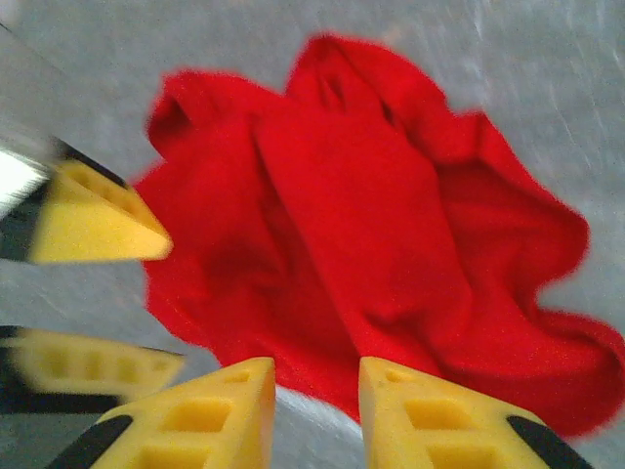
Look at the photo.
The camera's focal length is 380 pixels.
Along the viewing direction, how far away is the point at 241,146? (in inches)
8.6 inches.
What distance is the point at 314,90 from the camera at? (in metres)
0.270 metres.
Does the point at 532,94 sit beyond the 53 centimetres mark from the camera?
No.
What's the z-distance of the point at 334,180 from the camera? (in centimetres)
20.8 centimetres.
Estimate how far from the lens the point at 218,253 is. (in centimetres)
22.6 centimetres.
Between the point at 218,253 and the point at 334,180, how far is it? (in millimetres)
81 millimetres.
